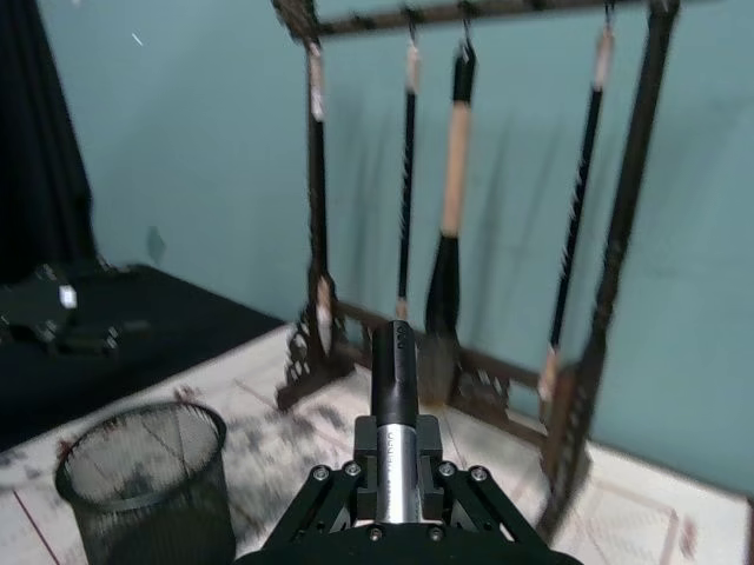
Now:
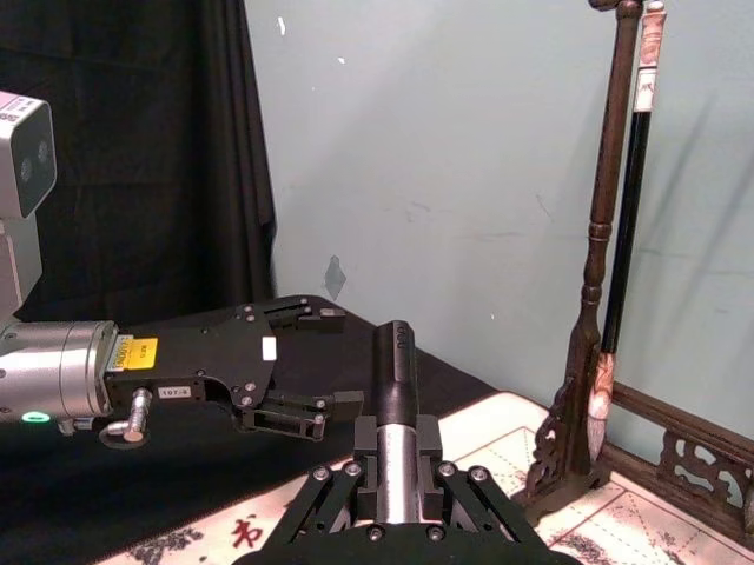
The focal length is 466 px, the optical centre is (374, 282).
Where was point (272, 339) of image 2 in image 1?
[70, 289]
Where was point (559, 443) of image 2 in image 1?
[306, 345]
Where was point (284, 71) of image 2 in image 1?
[82, 42]
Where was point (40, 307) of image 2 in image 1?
out of view
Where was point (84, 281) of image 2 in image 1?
out of view
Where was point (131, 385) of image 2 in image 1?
out of view
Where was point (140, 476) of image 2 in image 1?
out of view
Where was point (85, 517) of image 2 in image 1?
out of view
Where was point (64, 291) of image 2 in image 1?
out of view
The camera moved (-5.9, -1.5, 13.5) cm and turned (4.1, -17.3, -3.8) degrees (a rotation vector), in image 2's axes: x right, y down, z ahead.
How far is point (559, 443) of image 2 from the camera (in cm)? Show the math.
In image 1: (306, 345)
Lens distortion: small
With the camera's turn undone = (306, 345) rotated by (-4.1, 17.3, 3.8) degrees = (443, 380)
Parallax in x = 443 - 559 = -116 px
Pixels from centre = 443 - 374 = 69 px
Depth = (focal length * move right - pixels from centre * move ahead) / parallax = (466 * (-5.9) - 69 * 13.5) / (-116) = (-2749.4 - 931.5) / (-116) = -3680.9 / (-116) = 31.7 cm
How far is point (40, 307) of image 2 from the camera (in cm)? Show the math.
In image 1: out of view, so can't triangulate
Estimated depth: about 70.9 cm
